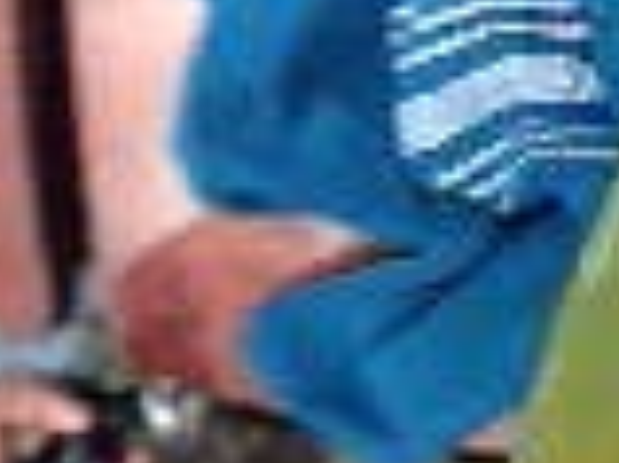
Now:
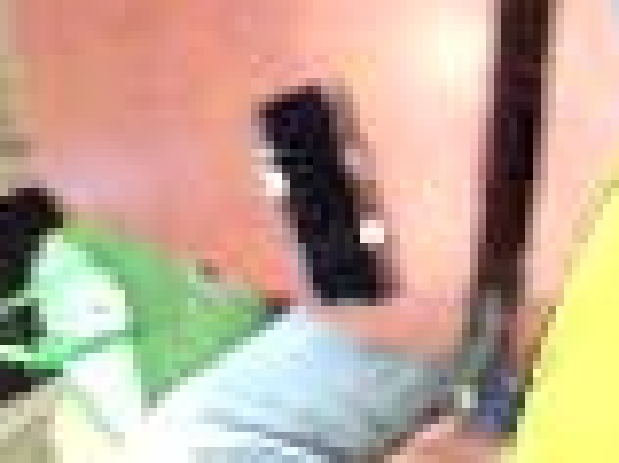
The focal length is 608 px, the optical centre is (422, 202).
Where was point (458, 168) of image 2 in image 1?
out of view
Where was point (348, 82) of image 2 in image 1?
out of view
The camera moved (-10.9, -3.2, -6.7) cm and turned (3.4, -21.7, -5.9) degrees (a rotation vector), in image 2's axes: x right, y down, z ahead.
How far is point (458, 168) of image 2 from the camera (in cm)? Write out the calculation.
Same point in image 1: out of view, so can't triangulate
Depth by eye ~ 36.4 cm
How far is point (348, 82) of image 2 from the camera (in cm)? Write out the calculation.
Same point in image 1: out of view, so can't triangulate
Depth by eye ~ 39.2 cm
